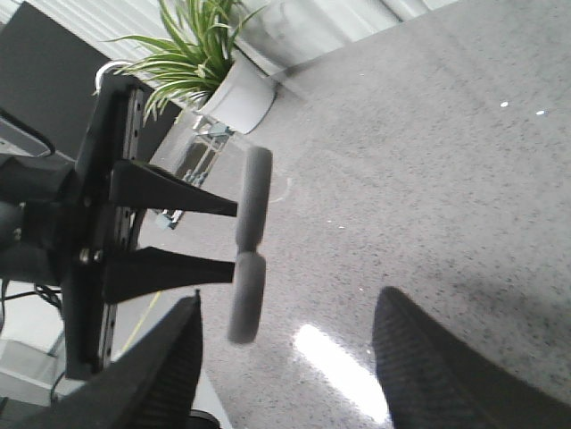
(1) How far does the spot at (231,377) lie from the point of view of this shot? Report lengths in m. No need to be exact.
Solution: 0.56
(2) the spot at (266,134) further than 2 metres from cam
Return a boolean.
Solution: False
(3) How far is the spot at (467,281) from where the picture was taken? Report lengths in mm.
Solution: 353
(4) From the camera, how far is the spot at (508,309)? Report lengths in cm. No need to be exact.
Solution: 31
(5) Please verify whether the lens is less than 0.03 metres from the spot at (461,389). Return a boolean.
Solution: False
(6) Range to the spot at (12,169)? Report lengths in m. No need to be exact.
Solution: 0.22
